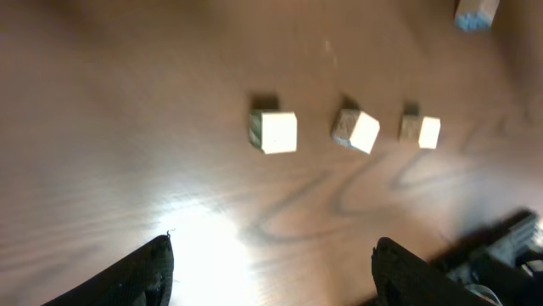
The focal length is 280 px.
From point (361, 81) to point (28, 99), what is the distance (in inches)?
11.03

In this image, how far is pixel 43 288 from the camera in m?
0.200

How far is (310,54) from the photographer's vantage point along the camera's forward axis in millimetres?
259

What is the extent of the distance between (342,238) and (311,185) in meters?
0.087

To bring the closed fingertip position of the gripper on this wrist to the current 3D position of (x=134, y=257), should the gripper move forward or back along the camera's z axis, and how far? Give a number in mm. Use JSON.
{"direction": "back", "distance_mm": 20}

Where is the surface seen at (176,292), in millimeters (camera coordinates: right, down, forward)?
(-87, 126, 248)

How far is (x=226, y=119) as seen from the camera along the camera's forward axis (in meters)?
0.236

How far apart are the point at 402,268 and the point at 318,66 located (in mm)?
222

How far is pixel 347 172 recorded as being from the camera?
309mm

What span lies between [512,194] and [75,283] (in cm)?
65.8

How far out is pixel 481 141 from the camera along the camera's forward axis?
0.417 m

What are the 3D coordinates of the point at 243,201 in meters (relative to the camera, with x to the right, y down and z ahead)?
(-0.029, 0.044, 0.259)

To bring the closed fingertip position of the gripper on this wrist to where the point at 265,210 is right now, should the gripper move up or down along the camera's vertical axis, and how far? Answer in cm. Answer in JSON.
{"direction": "down", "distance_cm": 2.2}

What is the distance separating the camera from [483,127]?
41.1 cm

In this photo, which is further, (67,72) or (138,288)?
(67,72)

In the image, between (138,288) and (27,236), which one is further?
(27,236)

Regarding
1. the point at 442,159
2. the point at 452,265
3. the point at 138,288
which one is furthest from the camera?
the point at 452,265

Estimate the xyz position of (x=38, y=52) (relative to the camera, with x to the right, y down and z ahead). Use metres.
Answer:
(-0.150, -0.064, 0.174)

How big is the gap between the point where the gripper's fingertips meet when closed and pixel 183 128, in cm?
15.5

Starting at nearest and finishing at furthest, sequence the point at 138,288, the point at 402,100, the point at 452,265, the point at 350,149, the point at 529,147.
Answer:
the point at 138,288, the point at 350,149, the point at 402,100, the point at 452,265, the point at 529,147

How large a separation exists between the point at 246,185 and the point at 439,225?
0.326 m

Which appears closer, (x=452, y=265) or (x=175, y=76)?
(x=175, y=76)

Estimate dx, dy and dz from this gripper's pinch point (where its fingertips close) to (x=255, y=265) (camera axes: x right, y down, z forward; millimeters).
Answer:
(-17, 80, 184)

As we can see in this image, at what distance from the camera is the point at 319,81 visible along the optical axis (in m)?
0.269

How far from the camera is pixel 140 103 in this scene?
20.4 centimetres

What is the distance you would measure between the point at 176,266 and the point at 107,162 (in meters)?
0.108

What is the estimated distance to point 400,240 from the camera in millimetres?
378
